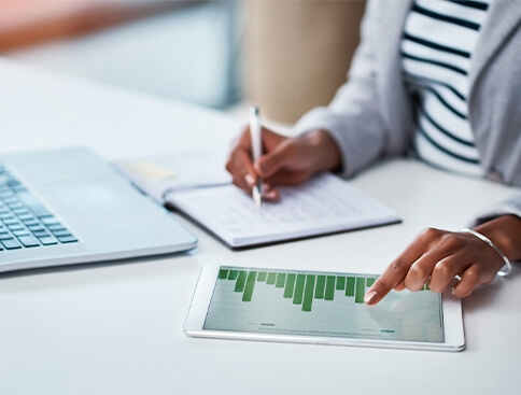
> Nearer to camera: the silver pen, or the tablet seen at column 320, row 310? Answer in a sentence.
In the depth comparison of the silver pen and the tablet seen at column 320, row 310, the closer one is the tablet.
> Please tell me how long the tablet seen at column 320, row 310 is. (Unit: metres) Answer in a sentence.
Lengthwise, the tablet seen at column 320, row 310 comes in at around 0.21 m.
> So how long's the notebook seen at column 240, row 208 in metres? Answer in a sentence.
The length of the notebook seen at column 240, row 208 is about 0.26 m.
